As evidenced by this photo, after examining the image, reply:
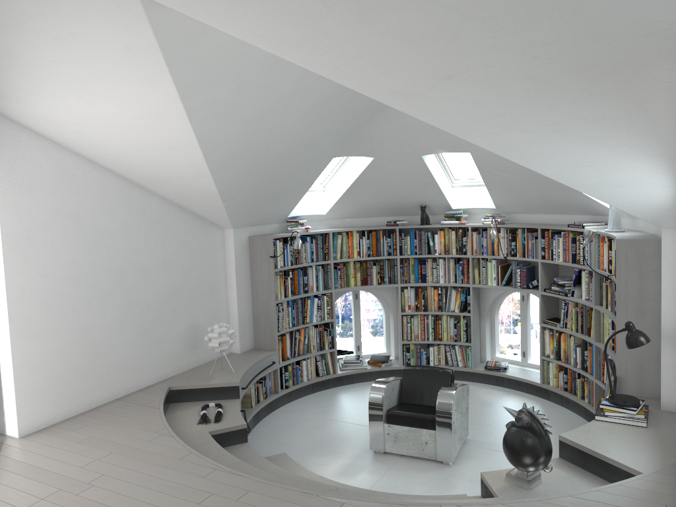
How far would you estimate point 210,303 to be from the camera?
663 centimetres

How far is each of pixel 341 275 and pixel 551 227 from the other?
2653 mm

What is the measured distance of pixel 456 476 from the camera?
5.19 meters

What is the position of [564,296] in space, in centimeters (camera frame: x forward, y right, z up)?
(653, 252, -67)

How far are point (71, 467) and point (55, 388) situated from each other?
103cm

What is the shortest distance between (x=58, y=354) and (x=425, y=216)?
15.2 feet

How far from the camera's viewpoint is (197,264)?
21.1 ft

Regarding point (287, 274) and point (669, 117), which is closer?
point (669, 117)

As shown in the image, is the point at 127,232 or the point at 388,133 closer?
the point at 127,232

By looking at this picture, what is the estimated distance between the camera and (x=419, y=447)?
5.49m

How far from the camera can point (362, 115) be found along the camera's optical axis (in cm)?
577

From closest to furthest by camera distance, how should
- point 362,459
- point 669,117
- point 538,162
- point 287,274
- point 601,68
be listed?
point 601,68, point 669,117, point 538,162, point 362,459, point 287,274

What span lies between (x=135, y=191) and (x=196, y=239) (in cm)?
96

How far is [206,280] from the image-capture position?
656cm

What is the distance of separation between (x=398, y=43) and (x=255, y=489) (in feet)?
9.27

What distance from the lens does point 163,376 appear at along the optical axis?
19.7ft

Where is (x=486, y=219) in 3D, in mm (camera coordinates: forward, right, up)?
(7385, 1870, 208)

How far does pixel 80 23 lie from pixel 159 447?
119 inches

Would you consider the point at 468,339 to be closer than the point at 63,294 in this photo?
No

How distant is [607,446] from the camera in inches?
163

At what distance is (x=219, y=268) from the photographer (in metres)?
6.75

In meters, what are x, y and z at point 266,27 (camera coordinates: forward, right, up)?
(2.91, -0.36, 1.04)

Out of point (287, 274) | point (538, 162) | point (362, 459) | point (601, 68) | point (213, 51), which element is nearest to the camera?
point (601, 68)
